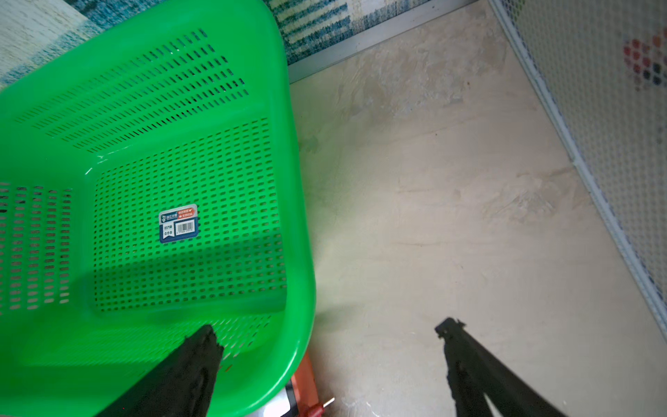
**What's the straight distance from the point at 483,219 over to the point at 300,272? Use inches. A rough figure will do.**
About 6 inches.

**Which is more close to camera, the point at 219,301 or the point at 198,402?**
The point at 198,402.

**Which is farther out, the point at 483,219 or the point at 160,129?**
The point at 160,129.

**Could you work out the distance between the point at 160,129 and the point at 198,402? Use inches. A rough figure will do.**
About 11 inches.

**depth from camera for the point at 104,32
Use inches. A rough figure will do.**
About 7 inches.

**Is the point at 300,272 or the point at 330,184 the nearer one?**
The point at 300,272.

